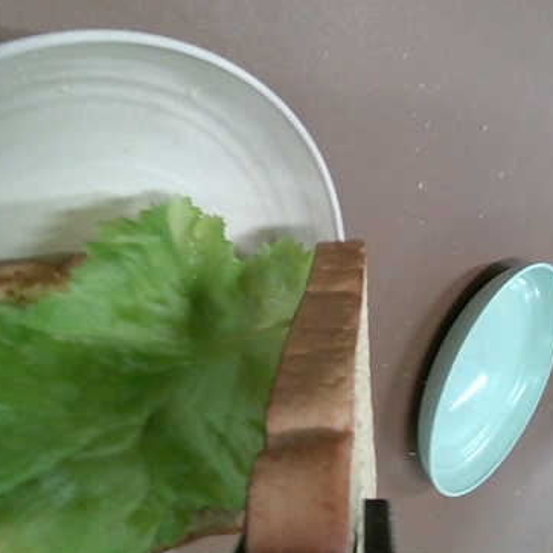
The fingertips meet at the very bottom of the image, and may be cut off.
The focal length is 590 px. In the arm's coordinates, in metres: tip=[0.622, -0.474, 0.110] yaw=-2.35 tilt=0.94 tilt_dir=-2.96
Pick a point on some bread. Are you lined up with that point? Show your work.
Bread: at (313, 477)
Spot straight below the gripper: (181, 423)
Offset right in the picture ~ -0.024 m, after correcting for the viewing angle (in raw pixels, the point is right of the landing spot)
Offset up in the picture ~ 0.060 m, after correcting for the viewing angle (in raw pixels, the point is below the landing spot)
Picture right, in the arm's axes = (cos(yaw), sin(yaw)) = (cos(-2.35), sin(-2.35)) = (-0.703, -0.711)
Picture up, in the arm's axes = (-sin(yaw), cos(yaw)) = (0.711, -0.703)
Move = offset right * picture right + offset up * picture up = -0.024 * (-0.703, -0.711) + 0.060 * (0.711, -0.703) = (0.060, -0.025) m
Target = tip + move = (0.622, -0.474) + (0.060, -0.025) = (0.682, -0.499) m
Distance to move = sqrt(0.060**2 + (-0.025)**2) = 0.065 m
Lined up (within 0.02 m)? 0.065 >= 0.02, so no
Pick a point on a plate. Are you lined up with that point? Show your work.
Plate: at (498, 349)
Spot straight below the gripper: (181, 423)
Offset right in the picture ~ 0.307 m
Offset up in the picture ~ -0.158 m, after correcting for the viewing angle (in raw pixels, the point is above the landing spot)
Picture right, in the arm's axes = (cos(yaw), sin(yaw)) = (cos(-2.35), sin(-2.35)) = (-0.703, -0.711)
Picture up, in the arm's axes = (-sin(yaw), cos(yaw)) = (0.711, -0.703)
Move = offset right * picture right + offset up * picture up = 0.307 * (-0.703, -0.711) + (-0.158) * (0.711, -0.703) = (-0.328, -0.107) m
Target = tip + move = (0.622, -0.474) + (-0.328, -0.107) = (0.294, -0.581) m
Distance to move = sqrt((-0.328)**2 + (-0.107)**2) = 0.345 m
Lined up (within 0.02 m)? 0.345 >= 0.02, so no
